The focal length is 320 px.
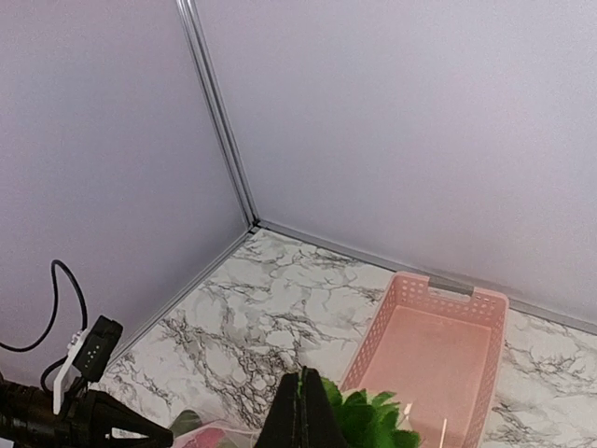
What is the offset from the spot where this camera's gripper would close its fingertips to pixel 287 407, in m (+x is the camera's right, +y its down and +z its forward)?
(-0.003, -0.005, -0.023)

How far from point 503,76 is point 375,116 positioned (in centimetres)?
22.9

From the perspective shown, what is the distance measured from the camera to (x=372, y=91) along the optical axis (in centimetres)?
49.4

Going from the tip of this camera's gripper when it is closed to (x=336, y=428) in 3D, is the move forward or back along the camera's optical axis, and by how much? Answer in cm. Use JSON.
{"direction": "back", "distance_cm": 3.2}

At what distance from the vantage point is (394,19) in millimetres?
395

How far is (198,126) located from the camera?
73.3 cm

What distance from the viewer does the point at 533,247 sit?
44.4cm

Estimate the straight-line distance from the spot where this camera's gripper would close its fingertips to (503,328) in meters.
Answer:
0.45

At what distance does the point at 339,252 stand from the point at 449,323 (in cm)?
30.3

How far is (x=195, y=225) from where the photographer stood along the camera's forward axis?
2.600 ft

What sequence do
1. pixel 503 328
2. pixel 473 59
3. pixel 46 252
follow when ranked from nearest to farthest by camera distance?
pixel 473 59
pixel 503 328
pixel 46 252

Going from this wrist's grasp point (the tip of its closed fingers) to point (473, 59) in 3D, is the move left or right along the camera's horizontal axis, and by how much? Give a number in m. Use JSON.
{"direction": "right", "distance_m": 0.250}

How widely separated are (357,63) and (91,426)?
58.0 cm

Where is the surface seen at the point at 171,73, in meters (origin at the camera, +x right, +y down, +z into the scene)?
(-0.271, -0.333, 0.637)

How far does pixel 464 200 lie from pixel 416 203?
0.306 ft

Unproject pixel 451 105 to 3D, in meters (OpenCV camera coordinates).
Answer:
(0.240, -0.174, 0.420)

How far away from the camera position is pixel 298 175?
28.37 inches

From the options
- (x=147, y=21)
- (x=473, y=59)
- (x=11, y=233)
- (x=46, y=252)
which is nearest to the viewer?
(x=473, y=59)

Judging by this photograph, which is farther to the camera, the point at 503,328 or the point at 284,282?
the point at 284,282

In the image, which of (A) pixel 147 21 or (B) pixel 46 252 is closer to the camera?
(B) pixel 46 252

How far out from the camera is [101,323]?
0.734ft

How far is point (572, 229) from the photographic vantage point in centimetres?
37.7

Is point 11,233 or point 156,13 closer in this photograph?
point 11,233

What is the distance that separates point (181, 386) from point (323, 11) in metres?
0.70

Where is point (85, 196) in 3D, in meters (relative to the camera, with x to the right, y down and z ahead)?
(-0.411, -0.050, 0.550)

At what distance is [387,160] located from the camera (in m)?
0.55

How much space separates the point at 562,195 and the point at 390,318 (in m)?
0.37
